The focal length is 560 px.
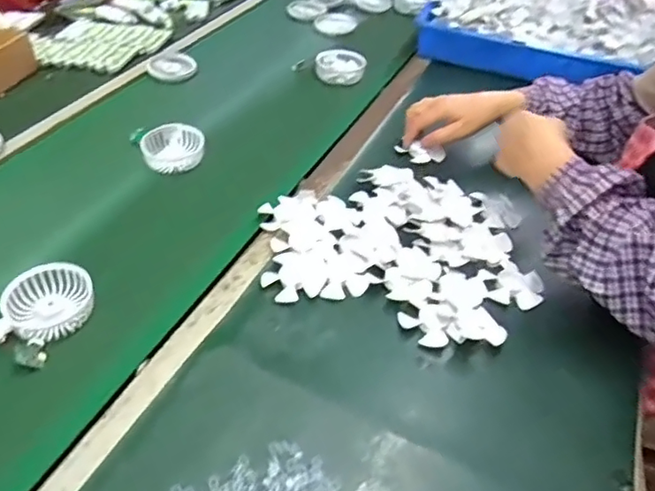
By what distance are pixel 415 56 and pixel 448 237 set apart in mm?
517

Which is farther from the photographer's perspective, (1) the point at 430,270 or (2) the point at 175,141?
(2) the point at 175,141

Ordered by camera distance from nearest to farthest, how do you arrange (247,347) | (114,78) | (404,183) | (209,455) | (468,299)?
(209,455) < (247,347) < (468,299) < (404,183) < (114,78)

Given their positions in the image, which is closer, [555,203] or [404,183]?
[555,203]

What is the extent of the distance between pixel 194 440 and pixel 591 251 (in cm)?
41.3

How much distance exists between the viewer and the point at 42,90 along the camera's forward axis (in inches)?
35.51

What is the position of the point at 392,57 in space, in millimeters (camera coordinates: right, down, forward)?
(124, -362, 1086)

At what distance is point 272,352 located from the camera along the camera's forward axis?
55.8 cm

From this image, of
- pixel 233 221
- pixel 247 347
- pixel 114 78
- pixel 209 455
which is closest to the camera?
pixel 209 455

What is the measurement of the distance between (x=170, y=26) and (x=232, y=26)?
0.421 ft

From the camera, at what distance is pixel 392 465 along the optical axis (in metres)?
0.486

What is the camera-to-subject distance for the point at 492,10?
1.082m

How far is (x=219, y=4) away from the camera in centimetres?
122.5

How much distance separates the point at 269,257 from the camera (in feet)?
2.141

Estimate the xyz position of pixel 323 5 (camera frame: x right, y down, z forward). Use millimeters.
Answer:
(-10, -546, 1265)

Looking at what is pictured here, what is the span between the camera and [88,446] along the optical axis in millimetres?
478

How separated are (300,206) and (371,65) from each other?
1.572ft

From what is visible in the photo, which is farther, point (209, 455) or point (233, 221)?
point (233, 221)

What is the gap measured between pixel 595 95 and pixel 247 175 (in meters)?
0.518

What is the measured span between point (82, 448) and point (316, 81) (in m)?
0.735

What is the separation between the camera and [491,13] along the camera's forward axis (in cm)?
107.2

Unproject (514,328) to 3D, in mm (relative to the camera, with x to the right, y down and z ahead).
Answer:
(195, 87, 615)

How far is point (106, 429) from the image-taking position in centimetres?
48.9
